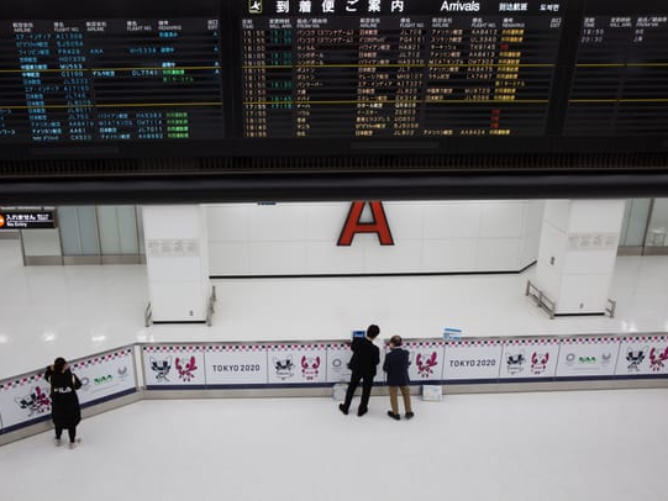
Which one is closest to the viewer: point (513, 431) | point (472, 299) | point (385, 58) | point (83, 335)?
point (385, 58)

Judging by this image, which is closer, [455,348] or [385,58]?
[385,58]

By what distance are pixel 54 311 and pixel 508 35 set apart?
10.0 metres

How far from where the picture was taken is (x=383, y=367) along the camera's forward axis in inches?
292

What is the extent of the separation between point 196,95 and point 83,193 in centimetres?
128

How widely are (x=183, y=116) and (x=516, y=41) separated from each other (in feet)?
9.17

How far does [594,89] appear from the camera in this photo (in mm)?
4528

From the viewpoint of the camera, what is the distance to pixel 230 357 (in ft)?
25.1

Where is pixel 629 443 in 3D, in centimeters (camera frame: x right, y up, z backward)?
(379, -248, -694)

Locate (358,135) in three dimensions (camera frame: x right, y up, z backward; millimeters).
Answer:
(211, 986, -4620)

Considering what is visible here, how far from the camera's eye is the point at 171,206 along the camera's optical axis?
9416 millimetres

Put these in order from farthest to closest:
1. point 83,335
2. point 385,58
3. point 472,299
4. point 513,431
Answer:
point 472,299 → point 83,335 → point 513,431 → point 385,58

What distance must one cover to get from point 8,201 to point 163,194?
4.22 feet

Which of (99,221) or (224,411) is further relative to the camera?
(99,221)

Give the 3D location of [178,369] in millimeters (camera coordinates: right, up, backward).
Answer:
(-2196, -1681, -7648)

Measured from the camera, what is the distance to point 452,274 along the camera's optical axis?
43.6 feet

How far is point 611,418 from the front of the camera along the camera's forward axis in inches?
294

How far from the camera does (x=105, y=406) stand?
24.5 feet

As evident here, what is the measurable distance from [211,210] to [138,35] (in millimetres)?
8468

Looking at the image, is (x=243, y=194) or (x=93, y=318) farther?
(x=93, y=318)

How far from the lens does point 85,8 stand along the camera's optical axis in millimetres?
4096

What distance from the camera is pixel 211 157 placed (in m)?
4.65

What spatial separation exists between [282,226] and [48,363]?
571cm
